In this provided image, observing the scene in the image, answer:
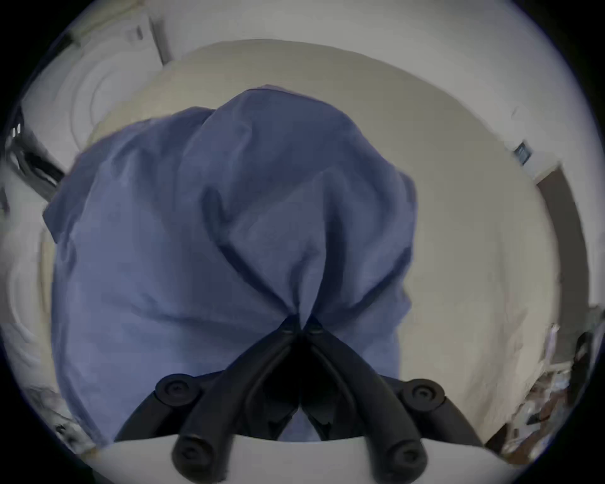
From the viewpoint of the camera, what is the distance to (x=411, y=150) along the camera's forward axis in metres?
0.159

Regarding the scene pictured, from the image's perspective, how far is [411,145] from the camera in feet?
0.533

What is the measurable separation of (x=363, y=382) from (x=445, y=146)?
0.287 m

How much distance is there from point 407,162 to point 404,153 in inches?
0.51

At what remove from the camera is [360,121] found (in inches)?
6.50

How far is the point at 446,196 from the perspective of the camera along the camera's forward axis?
14.6cm

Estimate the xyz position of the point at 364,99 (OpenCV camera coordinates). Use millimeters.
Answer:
(85, -199, 185)

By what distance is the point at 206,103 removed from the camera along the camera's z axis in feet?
0.573

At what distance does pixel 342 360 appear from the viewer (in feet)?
0.210

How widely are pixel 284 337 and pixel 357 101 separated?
0.265m

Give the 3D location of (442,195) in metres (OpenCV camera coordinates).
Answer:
(0.146, -0.049, 0.146)

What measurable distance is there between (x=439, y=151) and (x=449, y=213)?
97mm

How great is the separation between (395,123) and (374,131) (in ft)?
0.164

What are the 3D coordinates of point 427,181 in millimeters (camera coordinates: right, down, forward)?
(128, -64, 148)

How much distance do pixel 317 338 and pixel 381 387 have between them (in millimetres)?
43

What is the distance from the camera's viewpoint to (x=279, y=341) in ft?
0.262

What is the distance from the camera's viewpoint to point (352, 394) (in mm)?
45

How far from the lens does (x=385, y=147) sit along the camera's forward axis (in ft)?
0.508
